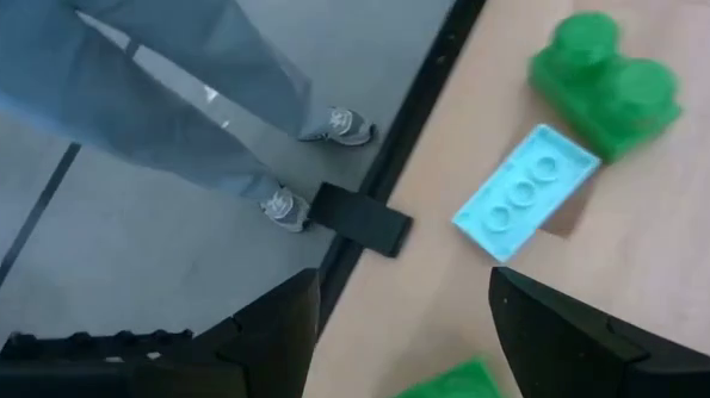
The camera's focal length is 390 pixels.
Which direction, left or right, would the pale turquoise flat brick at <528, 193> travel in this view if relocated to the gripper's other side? Left.
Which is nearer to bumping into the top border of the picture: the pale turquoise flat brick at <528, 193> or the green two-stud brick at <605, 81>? The green two-stud brick.
